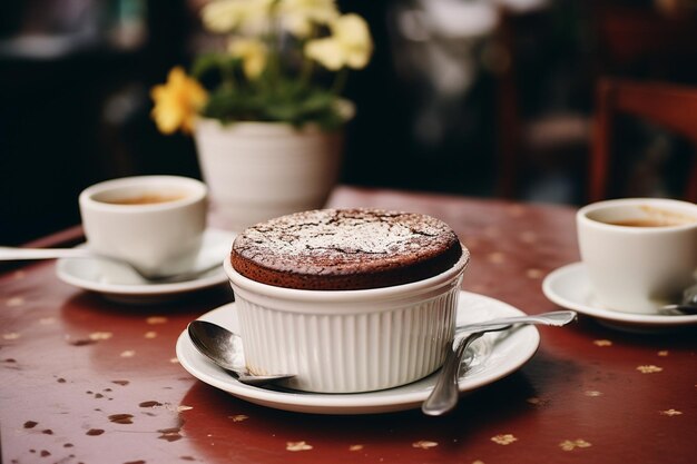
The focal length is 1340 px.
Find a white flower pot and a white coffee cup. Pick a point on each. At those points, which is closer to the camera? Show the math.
White flower pot: pixel (266, 168), depth: about 86.3 cm
White coffee cup: pixel (146, 220), depth: about 74.4 cm
Comparison: 74.4 < 86.3
Answer: white coffee cup
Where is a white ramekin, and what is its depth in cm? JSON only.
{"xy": [349, 332], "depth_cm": 57.4}
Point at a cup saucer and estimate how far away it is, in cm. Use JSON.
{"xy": [396, 398], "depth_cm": 55.8}
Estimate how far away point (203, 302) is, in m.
0.746
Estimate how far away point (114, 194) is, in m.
0.795
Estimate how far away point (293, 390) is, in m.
0.584
